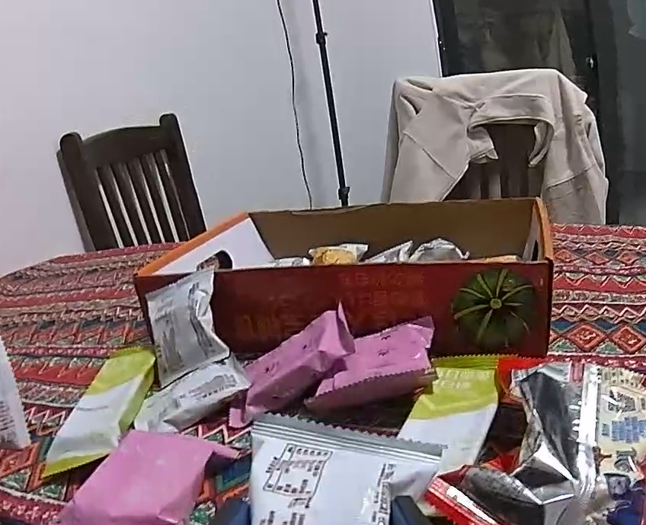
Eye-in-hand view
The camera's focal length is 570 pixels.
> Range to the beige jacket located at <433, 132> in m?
The camera sees the beige jacket located at <433, 132> at a depth of 1.35 m.
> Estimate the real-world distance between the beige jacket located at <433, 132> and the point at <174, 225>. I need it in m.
The distance from the beige jacket located at <433, 132> to the point at <174, 225> is 0.66 m.
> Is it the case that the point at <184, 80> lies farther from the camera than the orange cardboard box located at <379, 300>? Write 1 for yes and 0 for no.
1
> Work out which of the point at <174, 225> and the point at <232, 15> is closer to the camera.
The point at <174, 225> and the point at <232, 15> differ in depth, and the closer of them is the point at <174, 225>.
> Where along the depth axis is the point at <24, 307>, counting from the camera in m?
The point at <24, 307> appears at a camera distance of 0.71 m.
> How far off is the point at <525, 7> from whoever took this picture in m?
From where the picture was taken, the point at <525, 7> is about 1.98 m away.
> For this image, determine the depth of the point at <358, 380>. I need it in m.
As far as I can tell, the point at <358, 380> is 0.31 m from the camera.
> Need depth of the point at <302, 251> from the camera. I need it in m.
In camera coordinates, the point at <302, 251> has a depth of 0.64 m.
